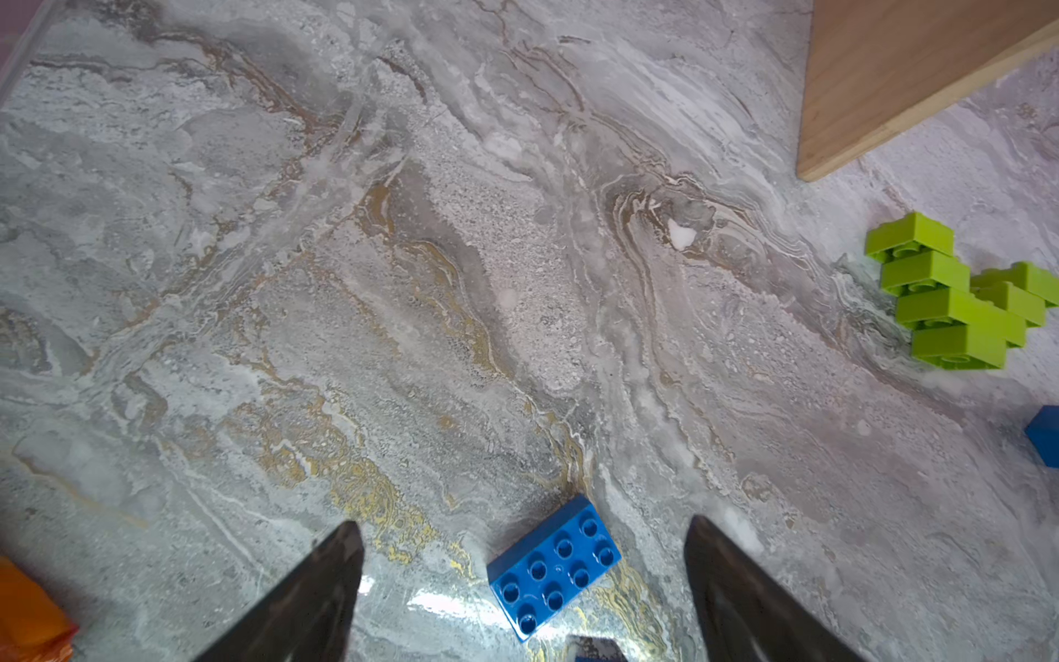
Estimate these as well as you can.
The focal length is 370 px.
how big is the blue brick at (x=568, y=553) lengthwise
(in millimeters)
Looks like 62 millimeters.
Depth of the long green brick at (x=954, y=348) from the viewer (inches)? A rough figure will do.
Estimated at 10 inches.
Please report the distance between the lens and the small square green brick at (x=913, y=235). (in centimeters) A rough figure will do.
25 centimeters or so.
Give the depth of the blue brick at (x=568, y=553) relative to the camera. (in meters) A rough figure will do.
Roughly 0.19 meters from the viewpoint.
